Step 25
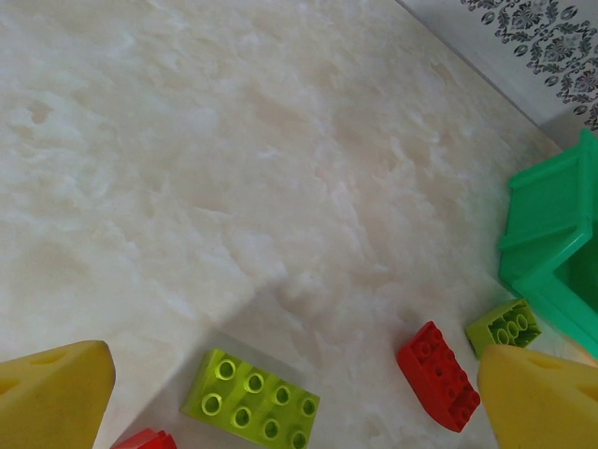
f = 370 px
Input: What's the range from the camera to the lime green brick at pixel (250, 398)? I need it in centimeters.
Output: 17.9 centimeters
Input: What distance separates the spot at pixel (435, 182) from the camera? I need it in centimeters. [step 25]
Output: 34.4 centimeters
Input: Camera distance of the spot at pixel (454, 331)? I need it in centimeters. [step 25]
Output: 28.8 centimeters
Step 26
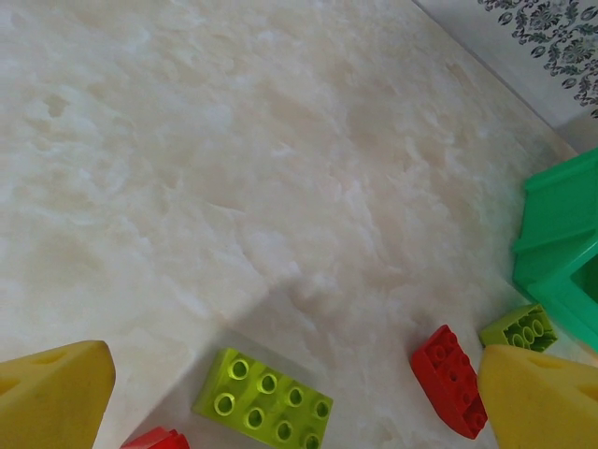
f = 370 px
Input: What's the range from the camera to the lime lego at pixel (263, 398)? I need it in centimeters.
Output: 17.6 centimeters
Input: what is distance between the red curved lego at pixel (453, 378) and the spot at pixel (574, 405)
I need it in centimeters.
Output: 19.2 centimeters
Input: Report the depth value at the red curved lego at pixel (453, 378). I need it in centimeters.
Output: 23.5 centimeters
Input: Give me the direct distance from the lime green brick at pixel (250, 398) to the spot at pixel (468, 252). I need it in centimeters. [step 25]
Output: 24.3 centimeters
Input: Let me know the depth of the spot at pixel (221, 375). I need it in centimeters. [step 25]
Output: 17.3 centimeters
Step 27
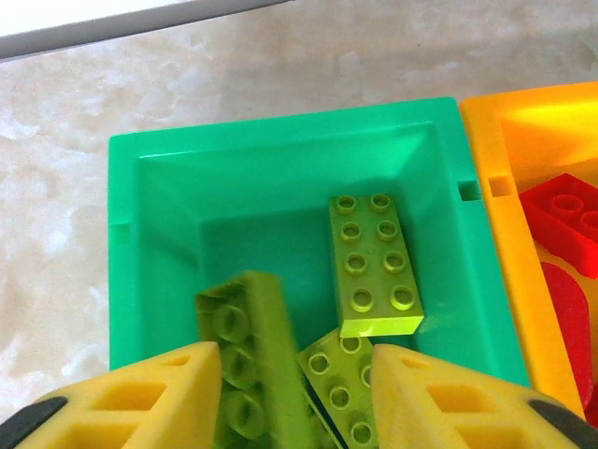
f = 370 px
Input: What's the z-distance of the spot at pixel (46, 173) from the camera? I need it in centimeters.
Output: 20.7 centimeters
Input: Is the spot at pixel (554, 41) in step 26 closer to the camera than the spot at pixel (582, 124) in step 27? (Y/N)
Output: N
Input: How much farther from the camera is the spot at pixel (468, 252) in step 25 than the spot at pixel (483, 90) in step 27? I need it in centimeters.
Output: 11.5 centimeters
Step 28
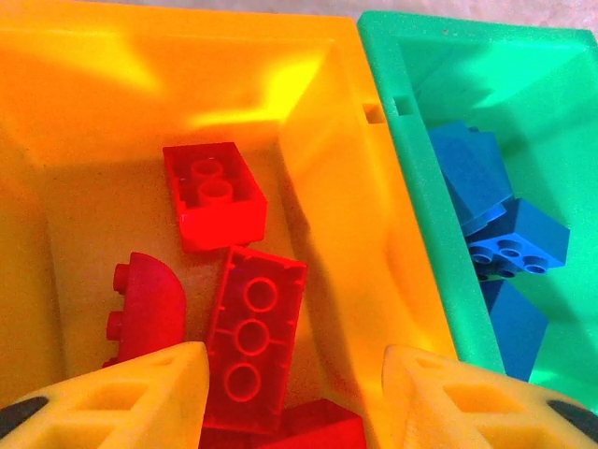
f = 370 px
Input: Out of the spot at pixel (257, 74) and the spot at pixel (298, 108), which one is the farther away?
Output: The spot at pixel (298, 108)
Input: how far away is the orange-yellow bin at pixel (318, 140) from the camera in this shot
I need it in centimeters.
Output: 13.5 centimeters
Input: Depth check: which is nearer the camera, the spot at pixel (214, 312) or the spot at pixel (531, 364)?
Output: The spot at pixel (214, 312)
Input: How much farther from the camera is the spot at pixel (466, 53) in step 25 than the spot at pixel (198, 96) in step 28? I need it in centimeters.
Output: 35.3 centimeters
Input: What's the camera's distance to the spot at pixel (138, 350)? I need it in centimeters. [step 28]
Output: 11.4 centimeters
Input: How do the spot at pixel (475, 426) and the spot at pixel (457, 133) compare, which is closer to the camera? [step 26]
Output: The spot at pixel (475, 426)
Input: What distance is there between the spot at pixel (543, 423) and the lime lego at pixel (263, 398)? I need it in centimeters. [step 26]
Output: 12.9 centimeters
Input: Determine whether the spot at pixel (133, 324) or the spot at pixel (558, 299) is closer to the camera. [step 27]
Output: The spot at pixel (133, 324)
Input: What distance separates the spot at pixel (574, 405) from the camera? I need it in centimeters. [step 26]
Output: 6.4 centimeters
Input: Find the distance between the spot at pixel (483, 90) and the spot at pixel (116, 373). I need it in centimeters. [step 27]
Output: 23.3 centimeters
